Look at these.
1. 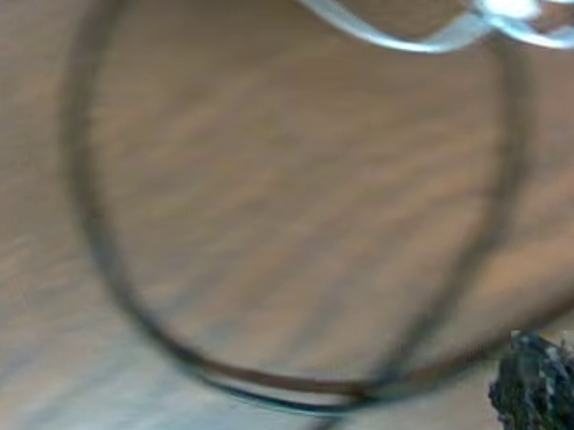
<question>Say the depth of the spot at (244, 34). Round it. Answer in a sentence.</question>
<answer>Seen from the camera, the spot at (244, 34) lies at a depth of 24 cm.</answer>
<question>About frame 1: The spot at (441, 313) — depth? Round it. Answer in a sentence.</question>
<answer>From where the picture was taken, the spot at (441, 313) is about 25 cm away.</answer>
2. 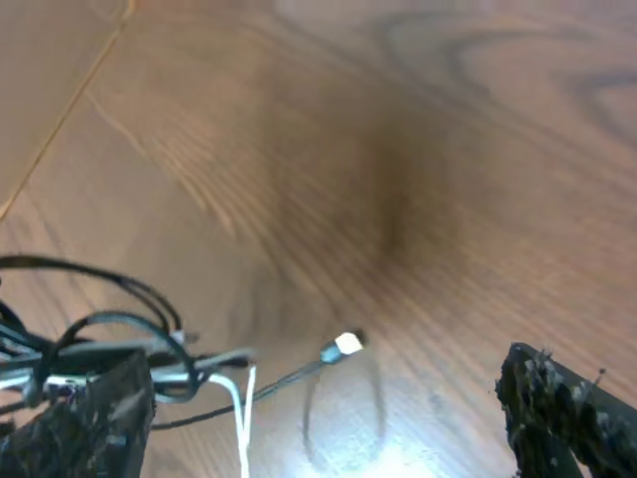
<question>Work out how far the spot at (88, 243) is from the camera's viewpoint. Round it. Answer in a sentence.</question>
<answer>The scene depth at the spot at (88, 243) is 59 cm.</answer>
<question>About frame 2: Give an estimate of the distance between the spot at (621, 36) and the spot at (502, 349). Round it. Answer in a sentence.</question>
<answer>The distance separating the spot at (621, 36) and the spot at (502, 349) is roughly 23 cm.</answer>
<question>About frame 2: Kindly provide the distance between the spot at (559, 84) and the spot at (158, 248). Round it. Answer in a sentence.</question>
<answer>The 3D distance between the spot at (559, 84) and the spot at (158, 248) comes to 43 cm.</answer>
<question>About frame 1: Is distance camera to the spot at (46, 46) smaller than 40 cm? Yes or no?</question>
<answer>Yes</answer>
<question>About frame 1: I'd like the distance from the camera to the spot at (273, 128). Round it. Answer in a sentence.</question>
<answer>The camera sees the spot at (273, 128) at a depth of 24 cm.</answer>
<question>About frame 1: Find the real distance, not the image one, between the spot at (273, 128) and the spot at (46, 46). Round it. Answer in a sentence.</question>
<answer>Taking depth into account, the spot at (273, 128) and the spot at (46, 46) are 10 cm apart.</answer>
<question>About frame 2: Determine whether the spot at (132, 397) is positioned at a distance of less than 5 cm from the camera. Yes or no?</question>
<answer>No</answer>
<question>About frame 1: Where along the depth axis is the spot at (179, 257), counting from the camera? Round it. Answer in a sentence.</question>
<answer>Along the camera's viewing axis, the spot at (179, 257) is 23 cm out.</answer>
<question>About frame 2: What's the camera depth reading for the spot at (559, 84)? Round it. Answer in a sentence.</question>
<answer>The distance from the camera to the spot at (559, 84) is 31 cm.</answer>
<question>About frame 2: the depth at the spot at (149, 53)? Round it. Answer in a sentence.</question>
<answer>The distance between the lens and the spot at (149, 53) is 65 cm.</answer>
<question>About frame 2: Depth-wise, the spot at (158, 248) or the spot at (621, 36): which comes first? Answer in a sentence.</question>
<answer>Of the spot at (158, 248) and the spot at (621, 36), the camera is closer to the spot at (621, 36).</answer>
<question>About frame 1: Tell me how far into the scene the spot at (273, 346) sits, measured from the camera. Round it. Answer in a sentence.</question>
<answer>In camera coordinates, the spot at (273, 346) has a depth of 24 cm.</answer>
